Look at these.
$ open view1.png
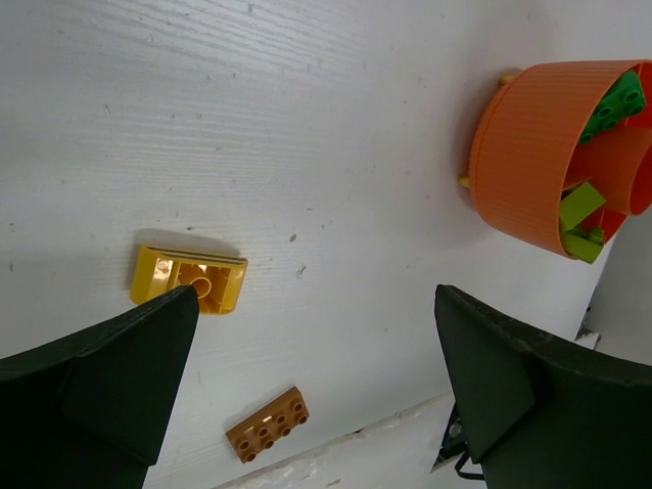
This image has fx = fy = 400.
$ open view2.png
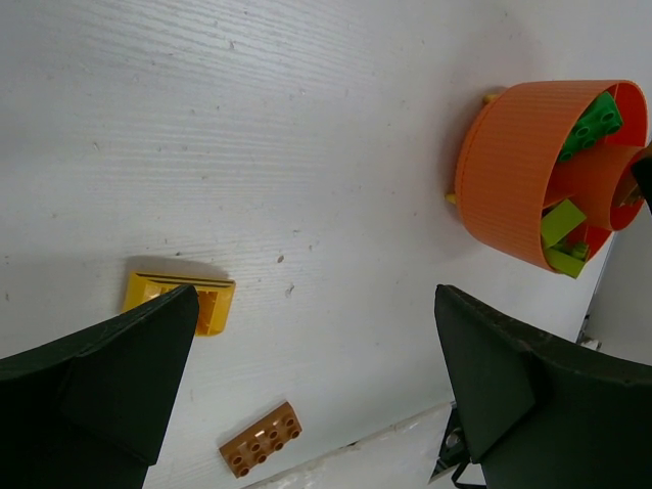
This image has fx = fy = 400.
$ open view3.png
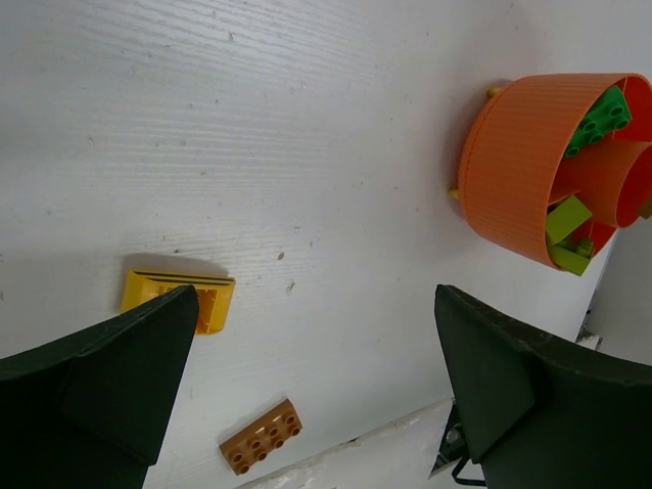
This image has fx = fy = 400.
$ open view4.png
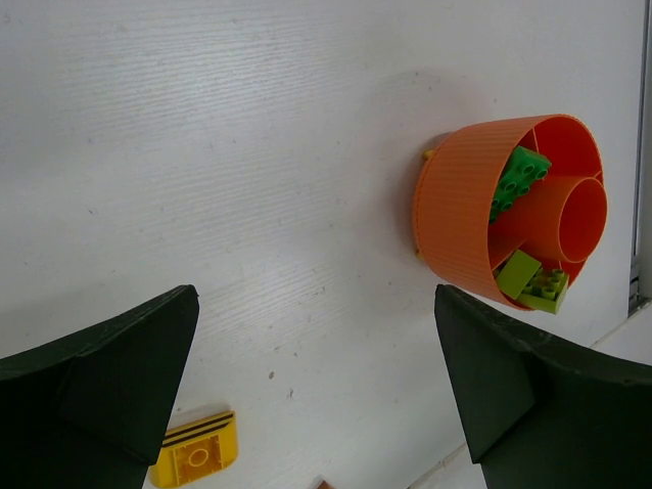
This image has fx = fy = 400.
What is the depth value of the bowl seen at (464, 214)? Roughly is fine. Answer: Roughly 280 millimetres from the viewpoint.
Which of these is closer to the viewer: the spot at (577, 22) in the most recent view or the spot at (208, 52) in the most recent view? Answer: The spot at (208, 52) in the most recent view sits closer.
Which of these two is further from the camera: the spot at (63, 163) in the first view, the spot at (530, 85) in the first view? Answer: The spot at (530, 85) in the first view, by depth.
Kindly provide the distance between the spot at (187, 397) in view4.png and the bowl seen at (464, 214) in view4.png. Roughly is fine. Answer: It's about 235 millimetres.
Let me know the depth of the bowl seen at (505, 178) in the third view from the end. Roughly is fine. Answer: About 289 millimetres from the camera.
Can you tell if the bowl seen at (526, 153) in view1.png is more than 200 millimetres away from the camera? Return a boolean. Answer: true
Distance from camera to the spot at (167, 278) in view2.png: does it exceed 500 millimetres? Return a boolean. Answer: false
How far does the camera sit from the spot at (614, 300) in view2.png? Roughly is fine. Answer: Roughly 672 millimetres from the viewpoint.
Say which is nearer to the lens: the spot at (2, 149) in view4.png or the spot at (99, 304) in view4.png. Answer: The nearer one is the spot at (2, 149) in view4.png.
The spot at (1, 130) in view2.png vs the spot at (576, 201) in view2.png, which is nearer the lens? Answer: Pretty sure it's the spot at (1, 130) in view2.png.
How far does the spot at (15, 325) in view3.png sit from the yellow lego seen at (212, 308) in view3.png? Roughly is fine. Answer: Approximately 98 millimetres.
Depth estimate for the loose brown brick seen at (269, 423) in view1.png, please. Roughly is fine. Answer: The camera is 308 millimetres from the loose brown brick seen at (269, 423) in view1.png.
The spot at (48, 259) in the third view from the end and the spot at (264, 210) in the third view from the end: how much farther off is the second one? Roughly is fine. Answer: Depth difference is 60 millimetres.
